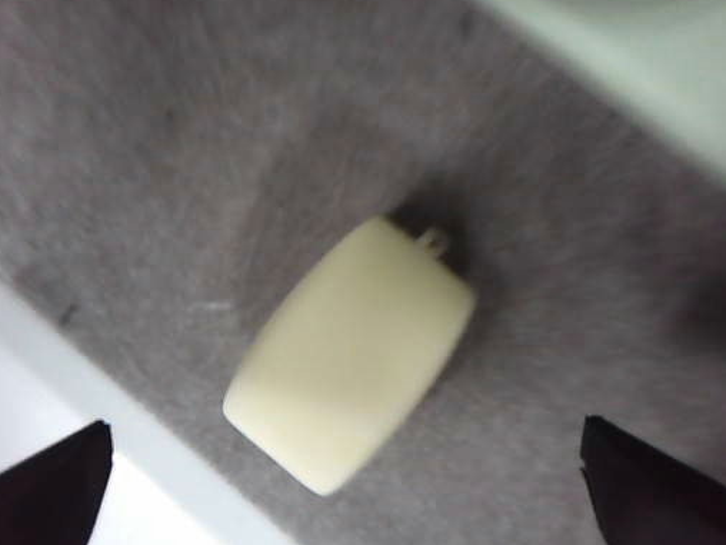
[INFO] pixel 146,5 camera range: 171 millimetres.
[INFO] pixel 523,293 ↔ pixel 206,47 distance: 102 millimetres.
[INFO] pixel 622,415 camera distance: 156 millimetres.
[INFO] front-most of pixel 696,105, pixel 206,47: Pixel 696,105.
